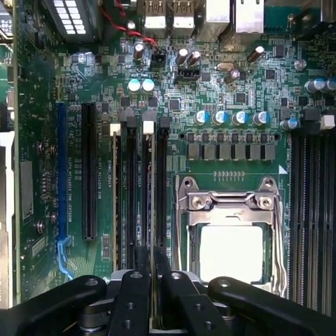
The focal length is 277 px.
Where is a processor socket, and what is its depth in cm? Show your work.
Location: (229, 245)
Opposite edges: (187, 236), (282, 236)
Size in pixels = 282 - 187 = 95 px
Real size ~ 6.6 cm
Distance from the camera = focal length * real size / size in pixels = 277 * 6.6 / 95 = 19.2 cm
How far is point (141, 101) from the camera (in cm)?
18.8
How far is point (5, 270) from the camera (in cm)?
11.9
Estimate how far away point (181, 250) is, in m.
0.188
